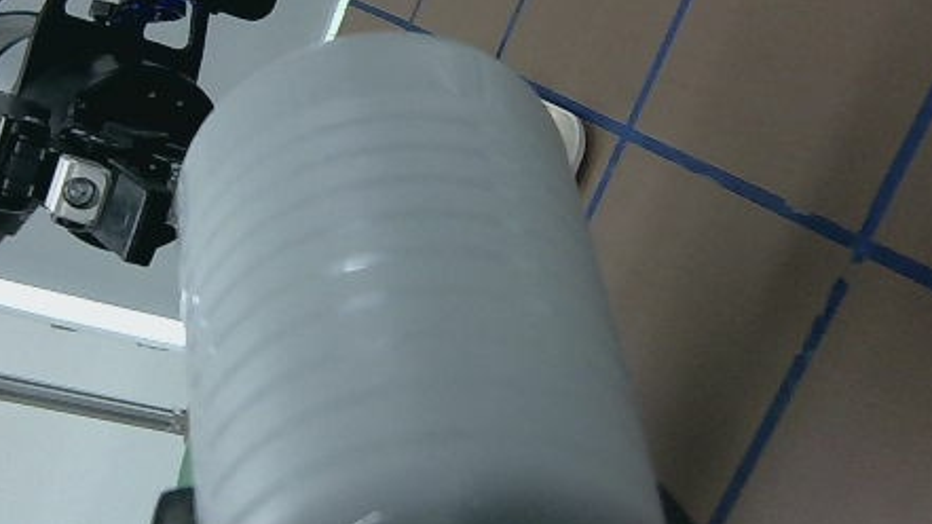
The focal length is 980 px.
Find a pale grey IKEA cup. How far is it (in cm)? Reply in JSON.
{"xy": [430, 510], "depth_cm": 10.8}
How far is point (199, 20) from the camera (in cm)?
41.5
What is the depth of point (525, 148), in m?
0.150
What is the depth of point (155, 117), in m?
0.378
